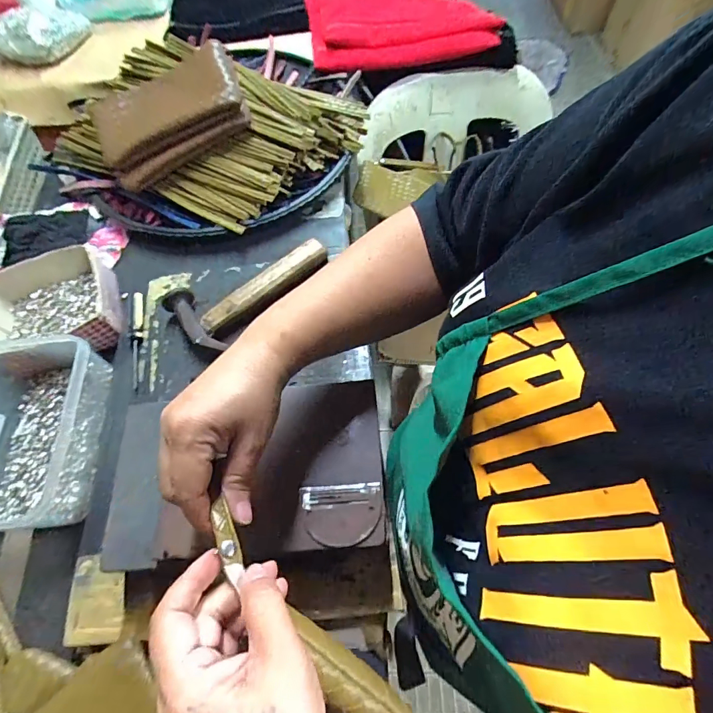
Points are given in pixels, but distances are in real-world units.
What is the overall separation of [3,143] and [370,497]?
0.778 metres

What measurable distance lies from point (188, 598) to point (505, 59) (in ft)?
3.009

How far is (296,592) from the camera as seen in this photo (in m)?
0.358

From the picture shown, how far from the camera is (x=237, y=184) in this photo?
561mm

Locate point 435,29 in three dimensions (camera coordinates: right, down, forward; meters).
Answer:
(0.134, -0.550, 0.684)

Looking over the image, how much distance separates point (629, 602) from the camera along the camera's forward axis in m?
0.153

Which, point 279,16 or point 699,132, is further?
point 279,16

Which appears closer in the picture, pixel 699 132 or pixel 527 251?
pixel 699 132

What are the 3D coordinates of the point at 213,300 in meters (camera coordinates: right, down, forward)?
(-0.188, -0.073, 0.533)

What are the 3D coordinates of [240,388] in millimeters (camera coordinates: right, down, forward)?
(-68, 19, 237)

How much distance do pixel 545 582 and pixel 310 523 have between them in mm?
177

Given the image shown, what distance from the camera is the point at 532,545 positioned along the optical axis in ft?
0.617

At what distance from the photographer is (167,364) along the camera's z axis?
485 mm

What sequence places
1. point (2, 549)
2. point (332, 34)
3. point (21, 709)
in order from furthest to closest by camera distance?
1. point (332, 34)
2. point (2, 549)
3. point (21, 709)

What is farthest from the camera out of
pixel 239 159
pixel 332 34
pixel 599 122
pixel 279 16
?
pixel 279 16

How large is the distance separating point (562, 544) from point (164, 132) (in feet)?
2.111

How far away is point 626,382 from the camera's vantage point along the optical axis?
0.166 meters

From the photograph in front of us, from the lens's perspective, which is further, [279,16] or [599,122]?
[279,16]

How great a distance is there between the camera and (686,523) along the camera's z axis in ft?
0.476

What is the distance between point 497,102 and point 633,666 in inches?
34.66

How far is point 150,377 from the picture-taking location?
47.6cm

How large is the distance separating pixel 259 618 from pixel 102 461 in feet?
1.118

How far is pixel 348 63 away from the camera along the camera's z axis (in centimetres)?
72.9
